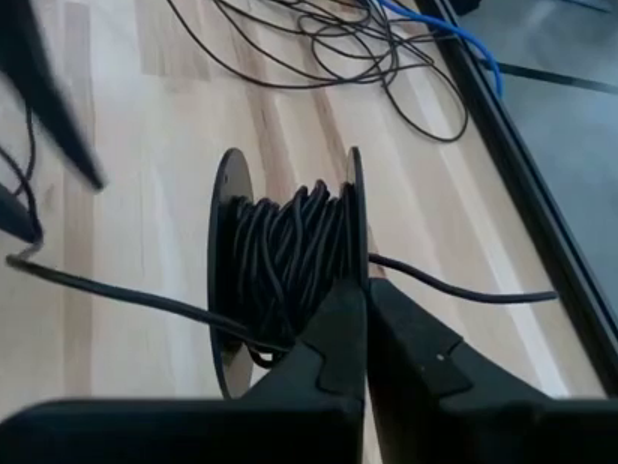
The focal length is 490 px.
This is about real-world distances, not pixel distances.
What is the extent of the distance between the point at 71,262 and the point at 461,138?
304 mm

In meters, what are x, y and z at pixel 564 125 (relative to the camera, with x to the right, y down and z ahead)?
(1.143, -0.476, 2.124)

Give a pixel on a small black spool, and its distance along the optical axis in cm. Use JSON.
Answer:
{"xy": [288, 241], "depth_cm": 12.6}

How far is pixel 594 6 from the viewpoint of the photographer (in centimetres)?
300.1

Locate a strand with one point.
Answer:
(125, 293)

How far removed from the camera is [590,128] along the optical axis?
220.5cm

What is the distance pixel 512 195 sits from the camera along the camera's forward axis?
1.255ft

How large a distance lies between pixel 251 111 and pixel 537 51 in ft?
8.28

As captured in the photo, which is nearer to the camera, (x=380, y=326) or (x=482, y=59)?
(x=380, y=326)

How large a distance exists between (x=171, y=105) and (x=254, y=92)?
0.197ft

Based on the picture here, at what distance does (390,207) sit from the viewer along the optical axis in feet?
1.08

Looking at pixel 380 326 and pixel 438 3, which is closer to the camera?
pixel 380 326

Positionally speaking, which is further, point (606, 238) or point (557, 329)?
point (606, 238)

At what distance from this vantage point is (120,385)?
0.701 feet

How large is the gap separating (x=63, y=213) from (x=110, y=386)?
3.51 inches

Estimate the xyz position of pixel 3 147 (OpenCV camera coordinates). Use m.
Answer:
(-0.155, -0.043, 0.247)

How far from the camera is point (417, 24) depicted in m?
0.46

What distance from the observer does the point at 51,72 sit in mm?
143

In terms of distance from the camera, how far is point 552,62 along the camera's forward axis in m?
2.39
